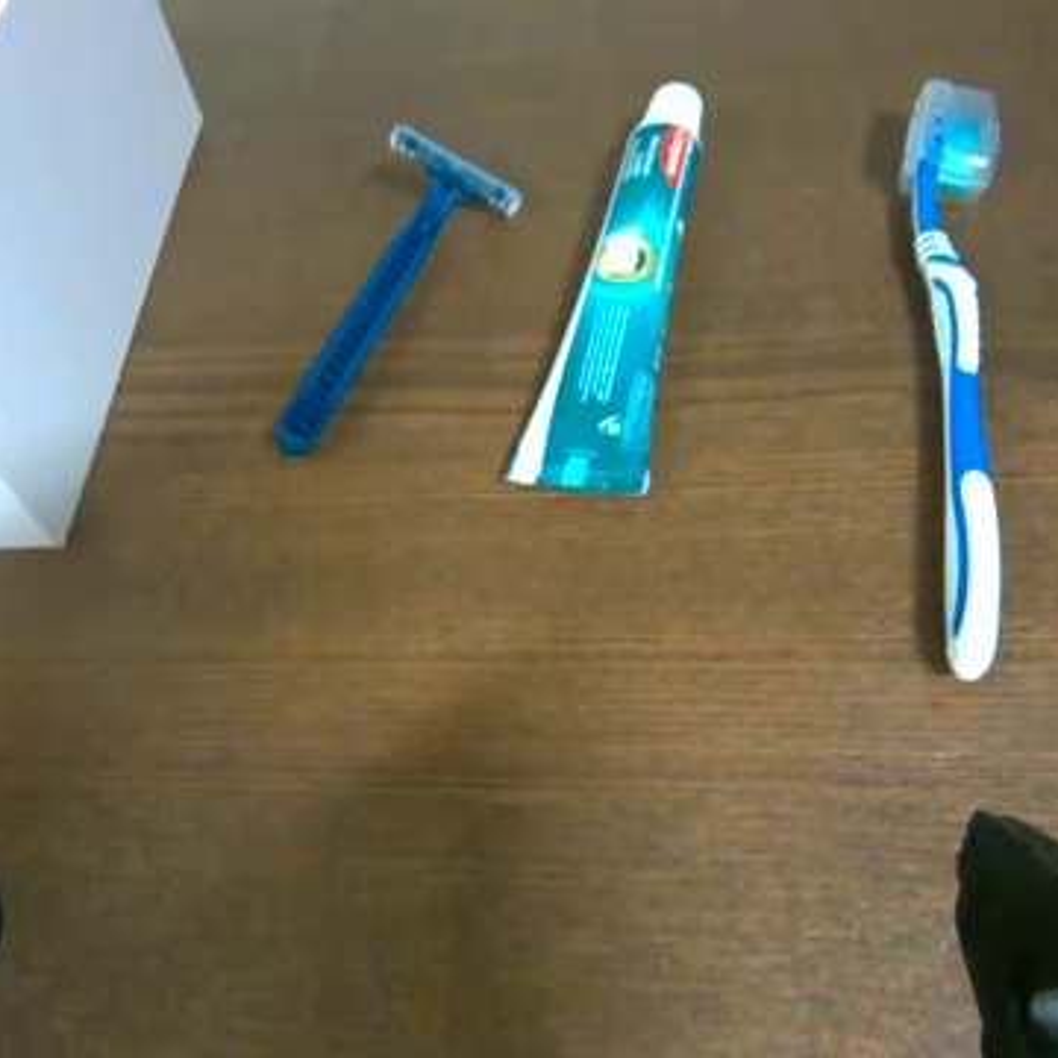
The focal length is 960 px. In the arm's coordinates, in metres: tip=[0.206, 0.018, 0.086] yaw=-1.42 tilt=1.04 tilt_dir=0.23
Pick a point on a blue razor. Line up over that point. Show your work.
Blue razor: pixel (389, 286)
Where the gripper would land: (524, 1016)
Error right in the picture ≈ -0.032 m
Error up in the picture ≈ 0.192 m
Picture right, in the arm's axes = (cos(yaw), sin(yaw)) = (cos(-1.42), sin(-1.42)) = (0.150, -0.989)
Picture up, in the arm's axes = (-sin(yaw), cos(yaw)) = (0.989, 0.150)
Move = error right × picture right + error up × picture up = -0.032 × (0.150, -0.989) + 0.192 × (0.989, 0.150) = (0.185, 0.060) m
Goal = tip + move = (0.206, 0.018) + (0.185, 0.060) = (0.391, 0.078) m
Distance to move = √(0.185² + 0.060²) = 0.194 m
Lined up to begin with (within 0.02 m)? 0.194 ≥ 0.02, so no
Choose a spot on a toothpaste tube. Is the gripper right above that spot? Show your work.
Toothpaste tube: pixel (615, 289)
Where the gripper would land: (524, 1016)
Error right in the picture ≈ 0.032 m
Error up in the picture ≈ 0.172 m
Picture right, in the arm's axes = (cos(yaw), sin(yaw)) = (cos(-1.42), sin(-1.42)) = (0.150, -0.989)
Picture up, in the arm's axes = (-sin(yaw), cos(yaw)) = (0.989, 0.150)
Move = error right × picture right + error up × picture up = 0.032 × (0.150, -0.989) + 0.172 × (0.989, 0.150) = (0.175, -0.006) m
Goal = tip + move = (0.206, 0.018) + (0.175, -0.006) = (0.381, 0.012) m
Distance to move = √(0.175² + (-0.006)²) = 0.175 m
Lined up (within 0.02 m)? 0.175 ≥ 0.02, so no
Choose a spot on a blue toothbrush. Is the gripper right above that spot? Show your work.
Blue toothbrush: pixel (956, 371)
Where the gripper would land: (524, 1016)
Error right in the picture ≈ 0.112 m
Error up in the picture ≈ 0.140 m
Picture right, in the arm's axes = (cos(yaw), sin(yaw)) = (cos(-1.42), sin(-1.42)) = (0.150, -0.989)
Picture up, in the arm's axes = (-sin(yaw), cos(yaw)) = (0.989, 0.150)
Move = error right × picture right + error up × picture up = 0.112 × (0.150, -0.989) + 0.140 × (0.989, 0.150) = (0.155, -0.090) m
Goal = tip + move = (0.206, 0.018) + (0.155, -0.090) = (0.361, -0.072) m
Distance to move = √(0.155² + (-0.090)²) = 0.179 m
Lined up (within 0.02 m)? 0.179 ≥ 0.02, so no
